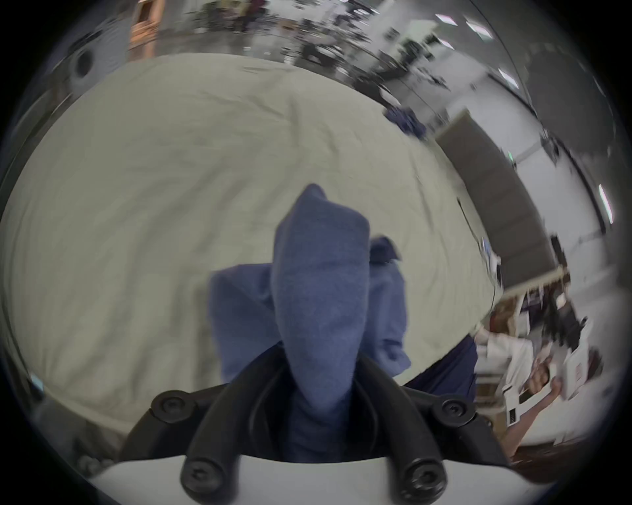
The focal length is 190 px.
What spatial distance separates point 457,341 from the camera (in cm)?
31.9

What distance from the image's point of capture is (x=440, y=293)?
34.2cm

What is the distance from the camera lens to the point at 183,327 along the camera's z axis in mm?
150

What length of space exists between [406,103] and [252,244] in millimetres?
3855

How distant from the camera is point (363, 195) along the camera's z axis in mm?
341

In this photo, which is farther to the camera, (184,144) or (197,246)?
(184,144)

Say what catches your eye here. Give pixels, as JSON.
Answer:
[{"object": "pinched blue cloth", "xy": [321, 272]}]

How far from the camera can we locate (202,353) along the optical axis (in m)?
0.149

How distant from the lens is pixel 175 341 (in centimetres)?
14.1

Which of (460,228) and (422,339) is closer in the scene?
(422,339)

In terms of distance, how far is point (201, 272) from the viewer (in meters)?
0.179

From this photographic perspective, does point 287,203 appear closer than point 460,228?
Yes

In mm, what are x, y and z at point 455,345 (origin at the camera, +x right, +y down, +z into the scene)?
(313, 207, 310)

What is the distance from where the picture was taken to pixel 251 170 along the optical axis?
254mm

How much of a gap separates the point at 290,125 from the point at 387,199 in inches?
10.42

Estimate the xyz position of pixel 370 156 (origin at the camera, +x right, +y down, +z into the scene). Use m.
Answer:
(0.140, -0.250, 0.426)

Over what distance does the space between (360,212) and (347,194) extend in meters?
0.040

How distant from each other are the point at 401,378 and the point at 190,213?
378 millimetres
